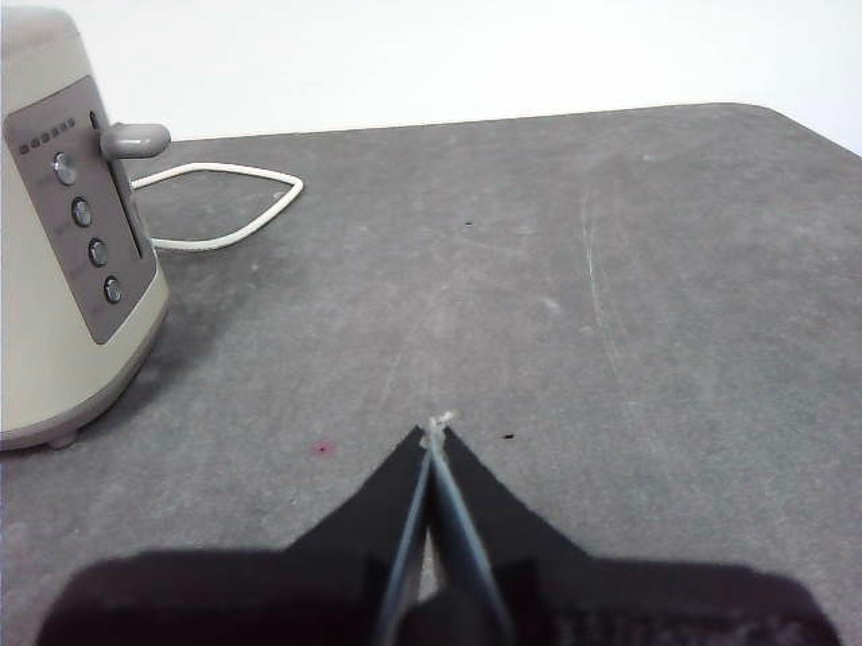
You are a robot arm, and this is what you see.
**Question:** To keep a napkin apart from the grey lever at pixel (124, 140), which side of the photo, left or right, should it be placed on?
(A) right
(B) left
**Answer:** A

**Question:** Which of the toaster at pixel (85, 288) or the button at pixel (63, 167) has the larger y coordinate if y increases upward in the image?
(A) the button
(B) the toaster
**Answer:** A

**Question:** The toaster at pixel (85, 288) sits toward which compass direction, west or east, if this photo was taken with the camera level and looking north?
(A) east
(B) west
**Answer:** B

